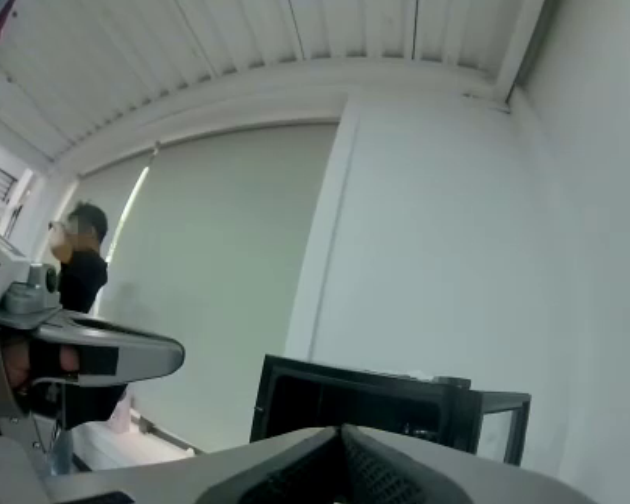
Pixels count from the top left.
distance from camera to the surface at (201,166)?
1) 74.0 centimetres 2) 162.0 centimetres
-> 2)
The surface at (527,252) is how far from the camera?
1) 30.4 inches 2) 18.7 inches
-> 1)
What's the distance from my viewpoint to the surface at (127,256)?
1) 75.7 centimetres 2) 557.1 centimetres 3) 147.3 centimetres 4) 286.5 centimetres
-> 3)
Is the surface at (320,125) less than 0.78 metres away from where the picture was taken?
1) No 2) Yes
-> 1)
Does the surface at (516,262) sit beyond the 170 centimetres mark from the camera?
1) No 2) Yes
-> 1)
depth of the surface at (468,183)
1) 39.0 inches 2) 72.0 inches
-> 1)
